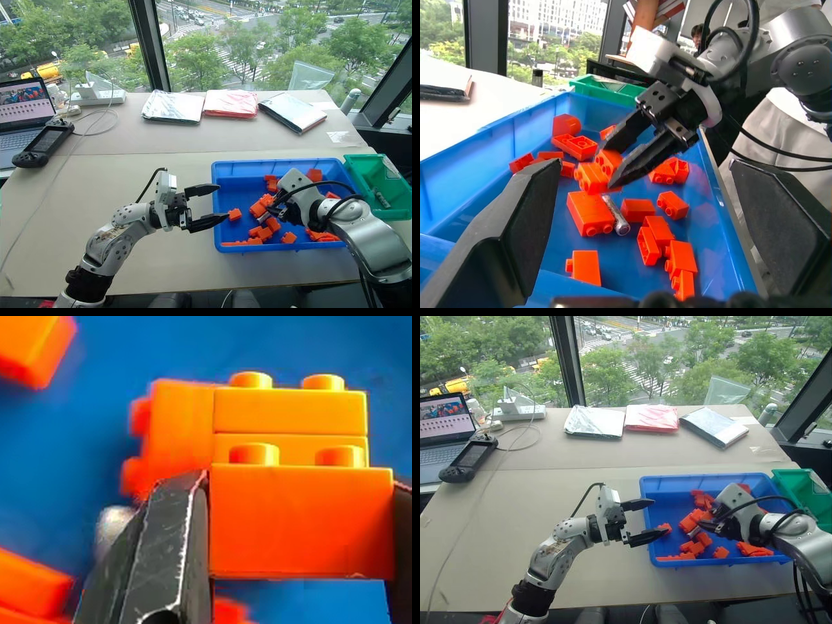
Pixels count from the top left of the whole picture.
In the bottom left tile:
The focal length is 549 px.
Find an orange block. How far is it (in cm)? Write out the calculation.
Position in the image: (301, 520)
Edges: (209, 510), (390, 511)
Span in the image = sqrt((390 - 209)^2 + (511 - 510)^2) = 181 px
Physical span ≈ 3.1 cm
Distance = focal length * physical span / span in the image = 549 * 3.1 / 181 = 9.4 cm
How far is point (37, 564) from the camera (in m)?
0.14
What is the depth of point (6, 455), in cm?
14.9
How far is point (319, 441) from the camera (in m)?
0.11
